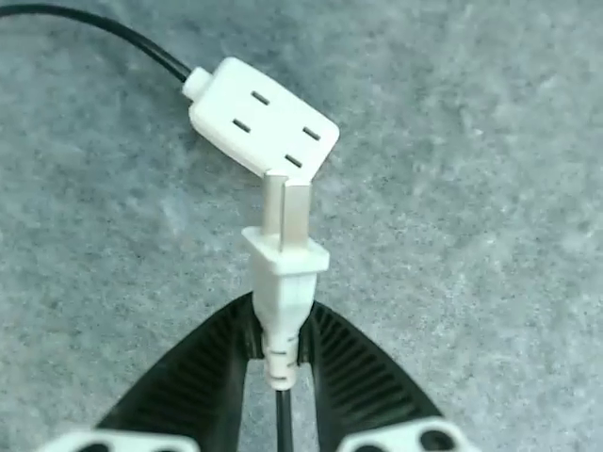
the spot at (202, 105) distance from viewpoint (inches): 5.8
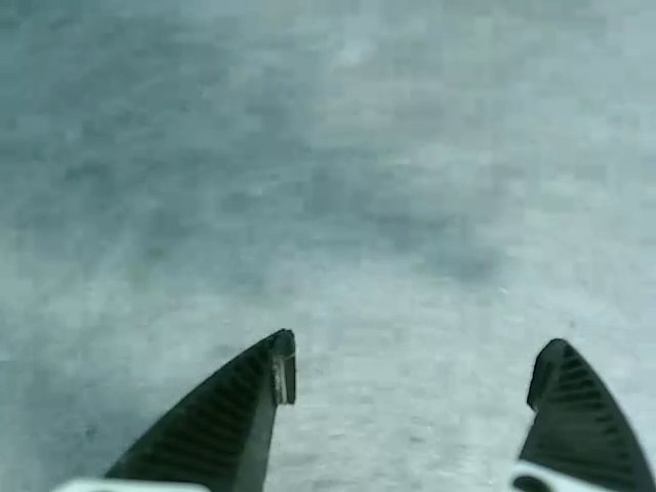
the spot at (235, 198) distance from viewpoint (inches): 4.8
